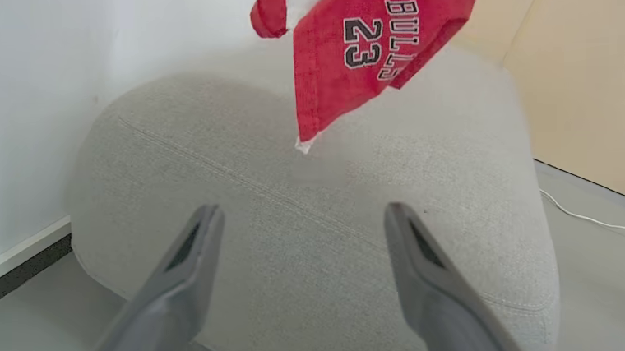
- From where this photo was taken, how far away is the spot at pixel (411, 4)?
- around 284mm
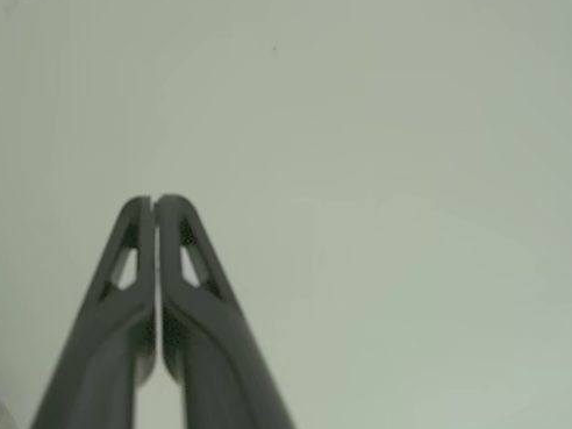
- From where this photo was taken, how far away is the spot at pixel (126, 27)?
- around 520mm
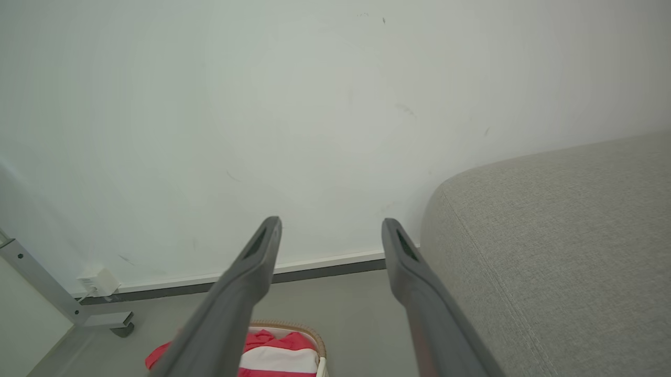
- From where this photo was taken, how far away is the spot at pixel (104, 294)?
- around 827mm
